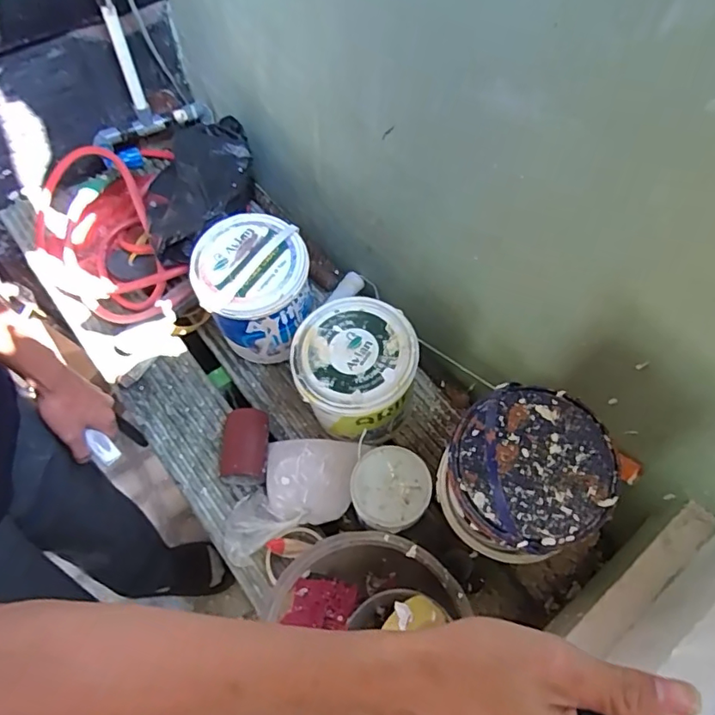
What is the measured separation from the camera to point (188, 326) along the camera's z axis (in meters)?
0.95

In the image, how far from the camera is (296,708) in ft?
0.85

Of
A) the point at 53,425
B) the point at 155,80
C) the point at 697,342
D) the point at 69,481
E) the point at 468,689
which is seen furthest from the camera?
the point at 155,80

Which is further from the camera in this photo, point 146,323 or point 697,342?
point 146,323

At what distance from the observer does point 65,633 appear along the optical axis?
28.6 cm

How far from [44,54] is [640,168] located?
968 mm

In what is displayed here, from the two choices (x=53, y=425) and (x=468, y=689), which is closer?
(x=468, y=689)

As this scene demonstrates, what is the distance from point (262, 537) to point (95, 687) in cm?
51.5

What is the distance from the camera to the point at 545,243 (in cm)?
55.2

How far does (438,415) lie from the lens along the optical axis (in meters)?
0.90

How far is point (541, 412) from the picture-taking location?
519 mm

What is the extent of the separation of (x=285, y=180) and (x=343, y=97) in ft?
1.05

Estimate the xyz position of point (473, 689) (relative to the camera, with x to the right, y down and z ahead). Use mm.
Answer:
(52, 148, 238)

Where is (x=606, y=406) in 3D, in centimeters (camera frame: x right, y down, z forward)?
(29.3, 5.7, 62.9)

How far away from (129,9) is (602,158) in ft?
2.78

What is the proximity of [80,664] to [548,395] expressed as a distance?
429 millimetres

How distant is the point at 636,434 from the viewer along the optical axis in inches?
24.21

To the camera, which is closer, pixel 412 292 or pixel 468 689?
pixel 468 689

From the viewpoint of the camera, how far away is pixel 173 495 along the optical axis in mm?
1356

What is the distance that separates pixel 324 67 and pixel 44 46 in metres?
0.55

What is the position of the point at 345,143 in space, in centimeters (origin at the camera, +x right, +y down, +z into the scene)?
(-1.6, -29.8, 74.5)

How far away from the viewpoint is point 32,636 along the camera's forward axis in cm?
28.3

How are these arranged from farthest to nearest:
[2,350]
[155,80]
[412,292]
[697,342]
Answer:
[155,80]
[412,292]
[2,350]
[697,342]
